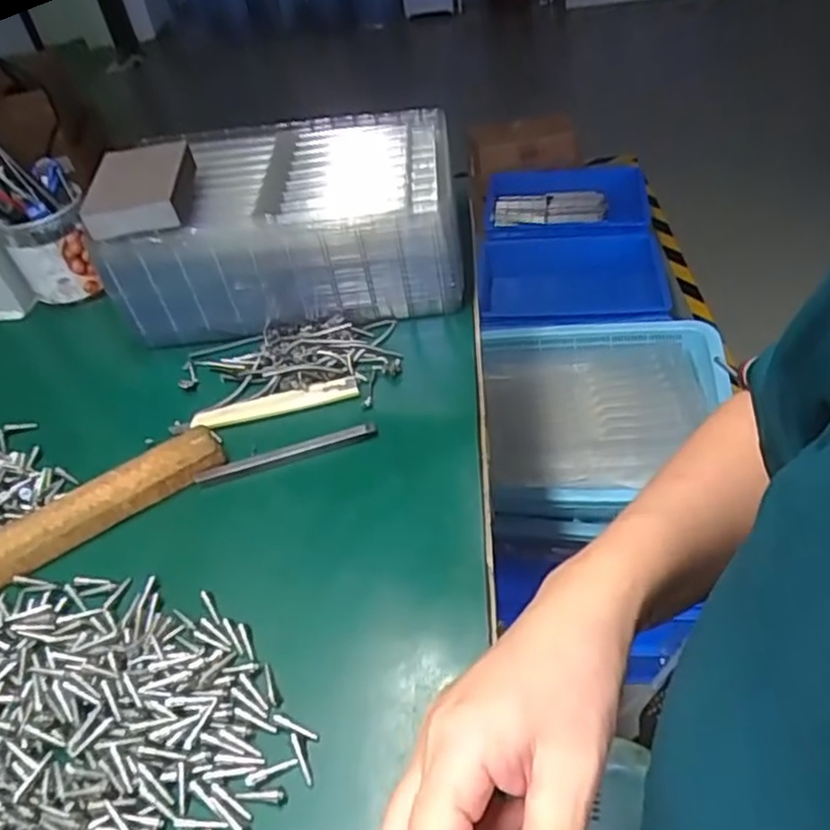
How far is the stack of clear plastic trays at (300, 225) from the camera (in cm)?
59.8
